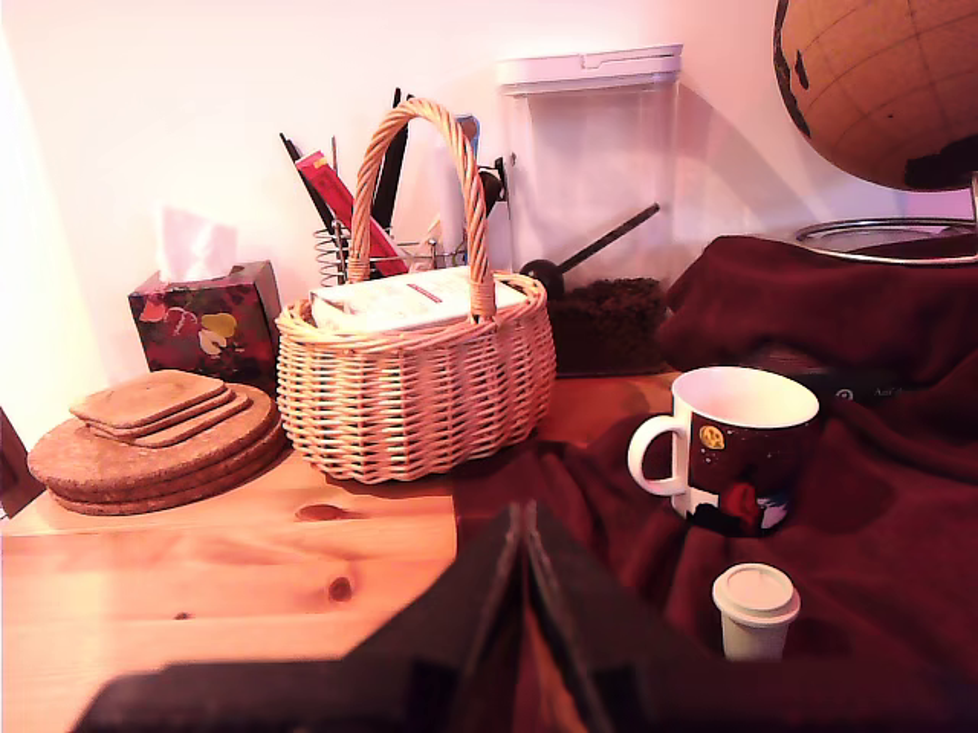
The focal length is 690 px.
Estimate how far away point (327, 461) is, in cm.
49.2
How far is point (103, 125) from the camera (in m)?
0.70
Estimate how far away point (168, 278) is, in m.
0.67
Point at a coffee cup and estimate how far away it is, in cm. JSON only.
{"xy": [735, 480], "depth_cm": 39.5}
